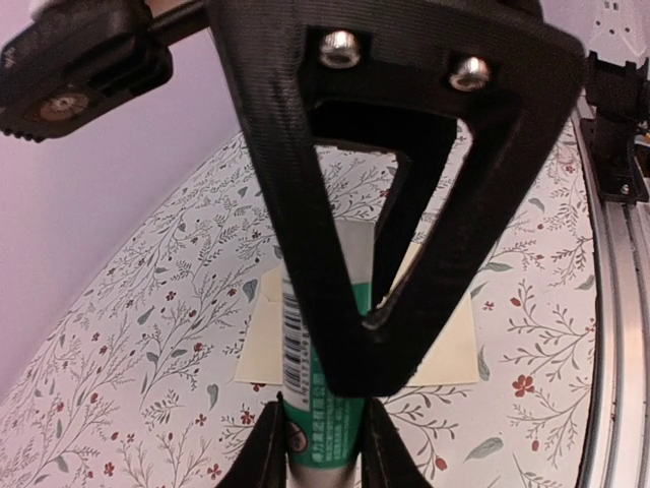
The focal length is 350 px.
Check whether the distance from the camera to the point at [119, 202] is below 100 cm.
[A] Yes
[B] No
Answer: A
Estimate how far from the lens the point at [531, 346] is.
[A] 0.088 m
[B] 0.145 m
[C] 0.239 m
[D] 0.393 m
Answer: C
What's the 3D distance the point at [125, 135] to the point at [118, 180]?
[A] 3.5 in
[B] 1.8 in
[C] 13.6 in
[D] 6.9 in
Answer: A
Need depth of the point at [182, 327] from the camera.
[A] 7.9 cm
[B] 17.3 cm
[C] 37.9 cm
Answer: C
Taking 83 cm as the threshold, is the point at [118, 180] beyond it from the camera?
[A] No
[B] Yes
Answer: A
